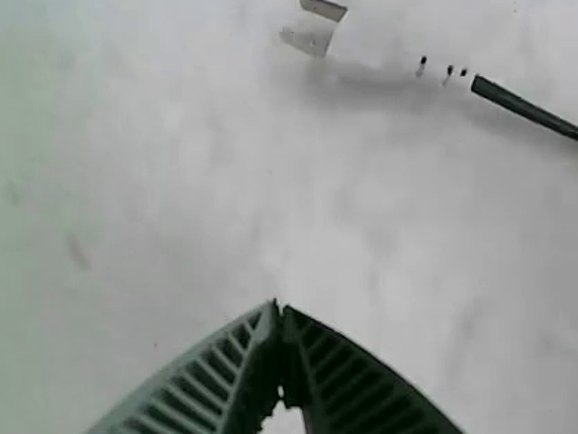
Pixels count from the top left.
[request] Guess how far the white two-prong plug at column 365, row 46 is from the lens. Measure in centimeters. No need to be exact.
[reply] roughly 15 centimeters
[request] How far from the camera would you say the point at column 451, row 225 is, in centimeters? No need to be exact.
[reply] roughly 15 centimeters
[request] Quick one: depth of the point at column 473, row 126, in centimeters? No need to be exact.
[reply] roughly 15 centimeters
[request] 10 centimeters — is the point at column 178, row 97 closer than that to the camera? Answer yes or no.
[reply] no
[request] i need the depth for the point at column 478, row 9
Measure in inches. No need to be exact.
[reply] roughly 6 inches
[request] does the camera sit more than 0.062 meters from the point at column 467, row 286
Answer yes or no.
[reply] yes
